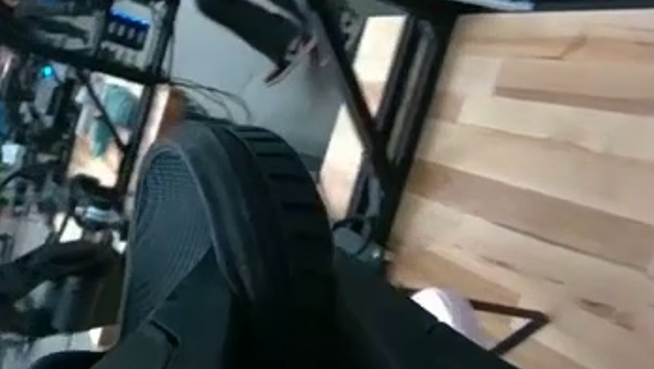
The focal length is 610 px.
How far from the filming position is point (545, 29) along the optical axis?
68.7 centimetres

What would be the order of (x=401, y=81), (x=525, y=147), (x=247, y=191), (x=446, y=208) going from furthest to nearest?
(x=401, y=81)
(x=446, y=208)
(x=525, y=147)
(x=247, y=191)

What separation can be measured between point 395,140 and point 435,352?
2.490ft

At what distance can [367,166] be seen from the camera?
0.82 m

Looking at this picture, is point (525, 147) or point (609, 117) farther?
point (525, 147)

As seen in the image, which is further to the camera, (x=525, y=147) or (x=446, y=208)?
(x=446, y=208)

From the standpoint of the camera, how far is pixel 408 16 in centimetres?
83.8

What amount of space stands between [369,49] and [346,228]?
273 millimetres

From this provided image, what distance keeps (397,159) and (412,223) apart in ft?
0.28

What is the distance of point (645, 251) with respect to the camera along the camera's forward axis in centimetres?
55.7

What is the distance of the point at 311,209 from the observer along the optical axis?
9.5 cm

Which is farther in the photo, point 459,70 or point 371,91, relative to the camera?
point 371,91

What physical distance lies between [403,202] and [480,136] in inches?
5.32

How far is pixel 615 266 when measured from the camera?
57.6cm

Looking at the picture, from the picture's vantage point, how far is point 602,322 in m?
0.57

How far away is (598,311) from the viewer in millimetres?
578

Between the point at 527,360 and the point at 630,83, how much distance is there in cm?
27.5

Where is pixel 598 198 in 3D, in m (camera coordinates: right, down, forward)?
(0.244, 0.012, 0.601)

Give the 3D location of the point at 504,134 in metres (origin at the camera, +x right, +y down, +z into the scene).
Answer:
(0.190, -0.055, 0.702)

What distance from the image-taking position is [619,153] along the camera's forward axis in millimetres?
594

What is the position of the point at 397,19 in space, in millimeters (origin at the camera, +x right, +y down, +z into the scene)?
(95, -232, 877)

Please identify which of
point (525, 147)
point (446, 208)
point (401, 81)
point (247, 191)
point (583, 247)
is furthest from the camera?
point (401, 81)

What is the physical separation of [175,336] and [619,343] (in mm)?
567
